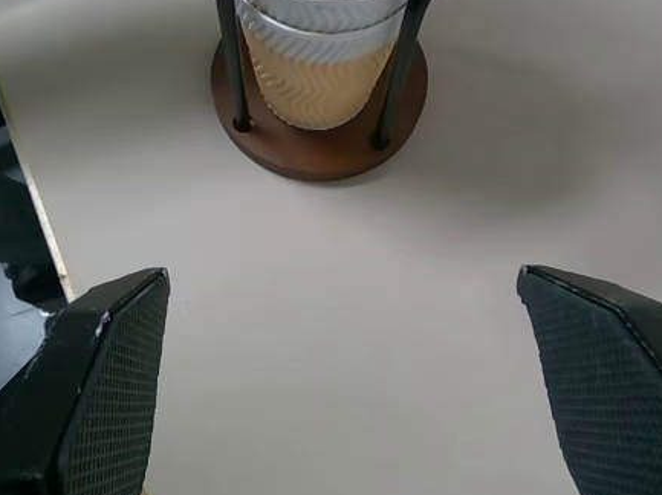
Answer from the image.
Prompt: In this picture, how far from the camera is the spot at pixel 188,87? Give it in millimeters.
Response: Maybe 313 mm.

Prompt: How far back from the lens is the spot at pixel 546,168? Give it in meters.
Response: About 0.313 m.

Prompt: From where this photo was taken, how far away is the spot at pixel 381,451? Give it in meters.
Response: The depth is 0.277 m.

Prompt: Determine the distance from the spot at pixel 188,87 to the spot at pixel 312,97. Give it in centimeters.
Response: roughly 9.7 cm

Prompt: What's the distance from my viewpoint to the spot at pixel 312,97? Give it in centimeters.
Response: Close to 24.7 cm.

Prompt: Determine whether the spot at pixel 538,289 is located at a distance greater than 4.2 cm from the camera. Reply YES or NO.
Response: YES.

